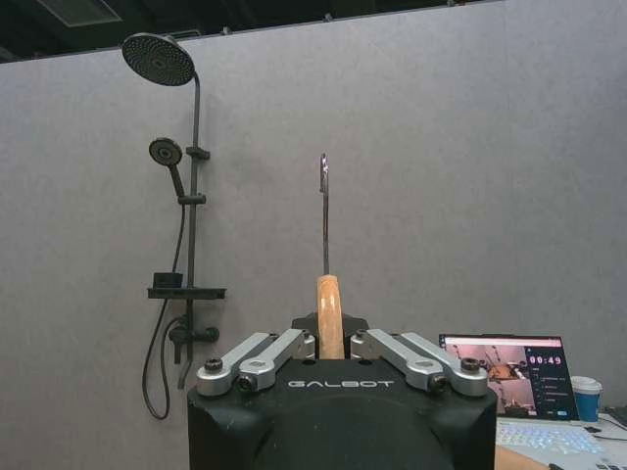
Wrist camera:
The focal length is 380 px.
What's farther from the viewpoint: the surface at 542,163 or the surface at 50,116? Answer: The surface at 50,116
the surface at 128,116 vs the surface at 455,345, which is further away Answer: The surface at 128,116
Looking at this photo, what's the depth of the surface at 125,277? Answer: Roughly 1.61 metres
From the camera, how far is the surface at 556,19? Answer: Roughly 1.36 metres
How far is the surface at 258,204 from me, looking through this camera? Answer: Roughly 1.52 metres
